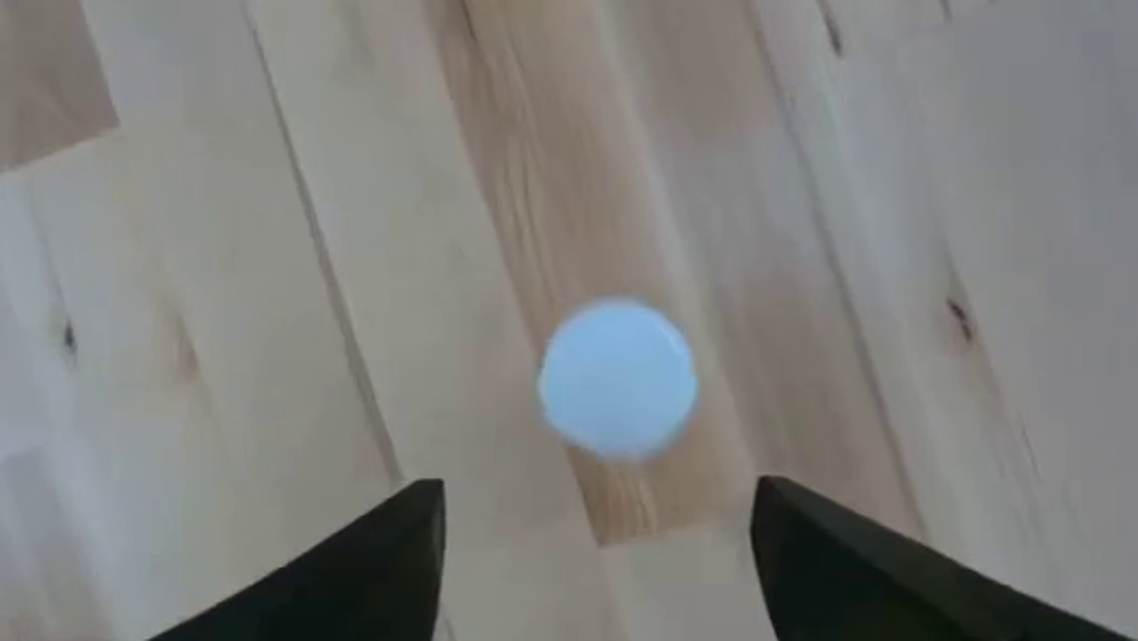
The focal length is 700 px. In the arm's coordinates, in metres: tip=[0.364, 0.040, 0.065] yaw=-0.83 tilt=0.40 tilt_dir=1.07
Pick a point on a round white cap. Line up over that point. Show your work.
Round white cap: at (617, 375)
Spot straight below the gripper: (617, 465)
Error right in the picture ≈ 0.001 m
Error up in the picture ≈ 0.021 m
Picture right, in the arm's axes = (cos(yaw), sin(yaw)) = (cos(-0.83), sin(-0.83)) = (0.675, -0.738)
Picture up, in the arm's axes = (-sin(yaw), cos(yaw)) = (0.738, 0.675)
Move = error right * picture right + error up * picture up = 0.001 * (0.675, -0.738) + 0.021 * (0.738, 0.675) = (0.016, 0.013) m
Goal = tip + move = (0.364, 0.040) + (0.016, 0.013) = (0.380, 0.053) m
Distance to move = sqrt(0.016^2 + 0.013^2) = 0.021 m
Lined up to begin with (within 0.02 m)? 0.021 >= 0.02, so no
